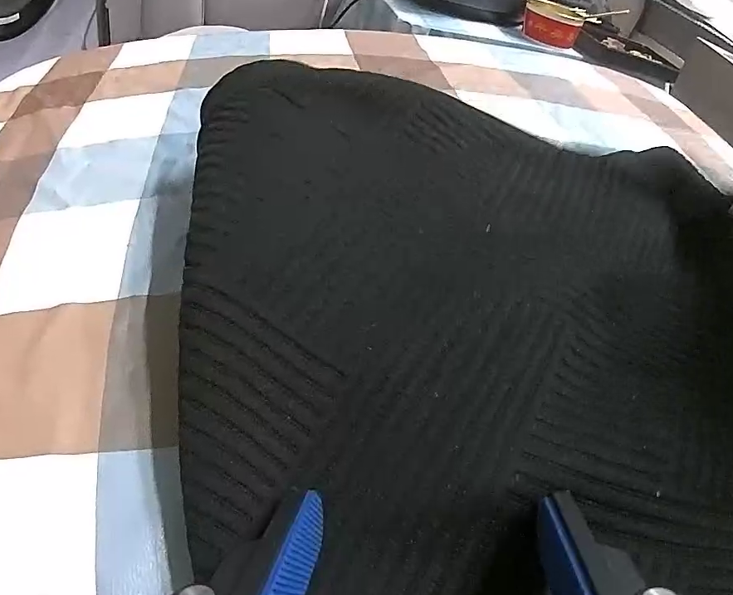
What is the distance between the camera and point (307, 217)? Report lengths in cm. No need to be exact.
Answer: 18
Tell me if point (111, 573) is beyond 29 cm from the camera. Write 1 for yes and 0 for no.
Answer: 0
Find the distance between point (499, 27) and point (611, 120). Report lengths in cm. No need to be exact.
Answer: 70
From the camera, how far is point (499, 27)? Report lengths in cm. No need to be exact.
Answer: 96
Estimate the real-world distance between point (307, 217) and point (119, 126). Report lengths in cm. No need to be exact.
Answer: 20
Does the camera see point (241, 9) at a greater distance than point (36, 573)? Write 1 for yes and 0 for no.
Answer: 1
